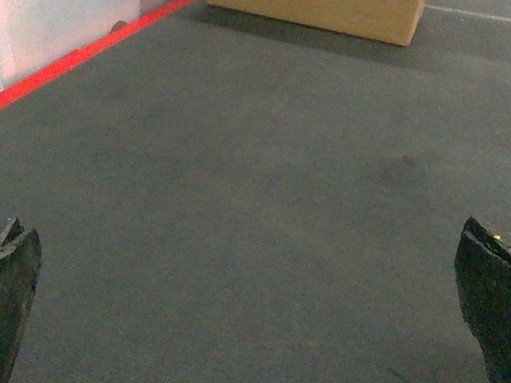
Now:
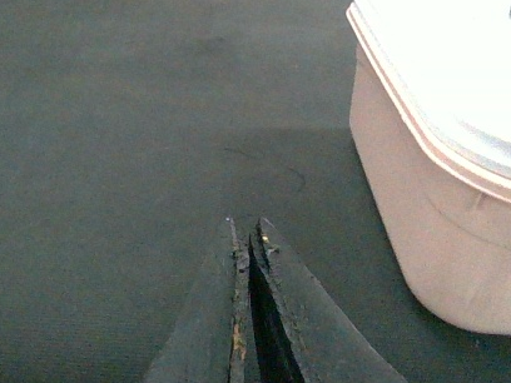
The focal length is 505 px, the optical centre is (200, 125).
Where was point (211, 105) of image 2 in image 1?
[380, 277]
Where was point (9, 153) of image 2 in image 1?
[123, 293]
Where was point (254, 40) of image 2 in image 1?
[454, 171]
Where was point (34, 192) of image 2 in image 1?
[134, 371]
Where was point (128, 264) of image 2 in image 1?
out of view
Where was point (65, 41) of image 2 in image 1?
[226, 126]
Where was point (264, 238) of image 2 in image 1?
on the gripper
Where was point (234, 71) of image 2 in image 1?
[420, 222]
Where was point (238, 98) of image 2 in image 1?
[419, 273]
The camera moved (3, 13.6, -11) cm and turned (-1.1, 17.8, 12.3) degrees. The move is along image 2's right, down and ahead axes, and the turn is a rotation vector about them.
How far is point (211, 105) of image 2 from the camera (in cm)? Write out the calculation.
Match in image 1: (380, 277)
Lens distortion: small
With the camera's turn undone = (380, 277) rotated by (1.1, -17.8, -12.3) degrees = (241, 234)
Parallax in y = 234 - 105 = 129 px
Pixels from centre = 234 - 125 = 109 px
Depth = (focal length * move down - pixels from centre * move ahead) / parallax = (505 * 13.6 - 109 * (-11)) / 129 = (6868 - (-1199)) / 129 = 8067 / 129 = 62.5 cm
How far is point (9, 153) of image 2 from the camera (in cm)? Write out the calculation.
Match in image 1: (123, 293)
Lens distortion: small
With the camera's turn undone = (123, 293) rotated by (1.1, -17.8, -12.3) degrees = (-7, 328)
Parallax in y = 328 - 153 = 175 px
Pixels from centre = 328 - 125 = 203 px
Depth = (focal length * move down - pixels from centre * move ahead) / parallax = (505 * 13.6 - 203 * (-11)) / 175 = (6868 - (-2233)) / 175 = 9101 / 175 = 52.0 cm
